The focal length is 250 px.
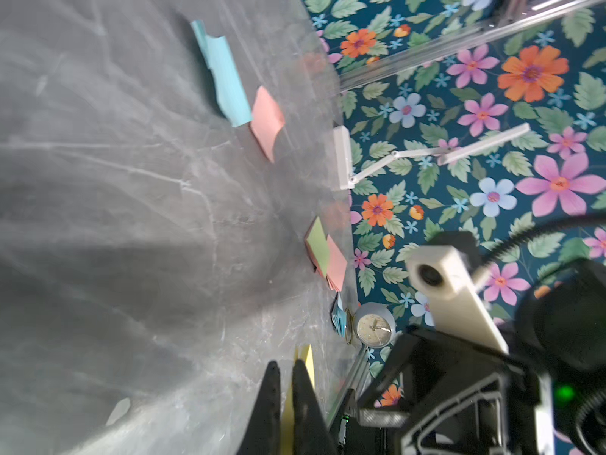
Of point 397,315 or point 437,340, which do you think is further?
point 397,315

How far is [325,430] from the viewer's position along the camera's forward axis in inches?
2.52

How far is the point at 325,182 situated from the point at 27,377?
481 mm

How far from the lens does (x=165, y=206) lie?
6.88 inches

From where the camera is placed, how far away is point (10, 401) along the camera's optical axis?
0.098 m

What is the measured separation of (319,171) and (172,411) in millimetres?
416

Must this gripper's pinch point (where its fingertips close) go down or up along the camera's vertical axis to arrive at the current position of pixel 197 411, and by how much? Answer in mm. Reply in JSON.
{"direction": "down", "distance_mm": 76}

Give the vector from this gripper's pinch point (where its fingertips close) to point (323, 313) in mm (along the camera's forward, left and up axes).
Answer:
(351, -39, -89)

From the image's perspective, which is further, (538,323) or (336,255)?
(336,255)

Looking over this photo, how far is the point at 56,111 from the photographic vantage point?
12.2 centimetres

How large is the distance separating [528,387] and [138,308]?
0.253 meters

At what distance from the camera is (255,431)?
0.060m

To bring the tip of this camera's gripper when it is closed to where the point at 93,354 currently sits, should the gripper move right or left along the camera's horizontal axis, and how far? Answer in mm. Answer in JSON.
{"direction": "left", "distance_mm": 105}

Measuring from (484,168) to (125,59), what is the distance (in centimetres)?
75.1

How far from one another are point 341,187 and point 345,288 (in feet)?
0.749

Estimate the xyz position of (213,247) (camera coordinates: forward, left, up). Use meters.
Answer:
(0.215, 0.078, -0.016)

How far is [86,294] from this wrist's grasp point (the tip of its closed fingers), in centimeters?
11.5

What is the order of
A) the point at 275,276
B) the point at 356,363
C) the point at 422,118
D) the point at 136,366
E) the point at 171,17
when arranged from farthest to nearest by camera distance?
the point at 422,118 → the point at 356,363 → the point at 275,276 → the point at 171,17 → the point at 136,366

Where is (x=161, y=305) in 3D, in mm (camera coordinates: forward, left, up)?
(165, 95, -49)

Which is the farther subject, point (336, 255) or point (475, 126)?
point (475, 126)

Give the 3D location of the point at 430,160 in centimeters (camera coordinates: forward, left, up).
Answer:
(70.4, -34.0, 16.8)

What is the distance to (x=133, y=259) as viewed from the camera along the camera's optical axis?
15.1 centimetres

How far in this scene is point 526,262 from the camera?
0.619 m

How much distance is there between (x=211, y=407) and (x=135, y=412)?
0.066m

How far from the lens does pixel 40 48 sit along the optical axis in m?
0.119

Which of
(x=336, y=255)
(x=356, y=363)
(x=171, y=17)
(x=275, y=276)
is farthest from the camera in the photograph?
(x=356, y=363)

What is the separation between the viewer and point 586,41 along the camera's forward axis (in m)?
0.582
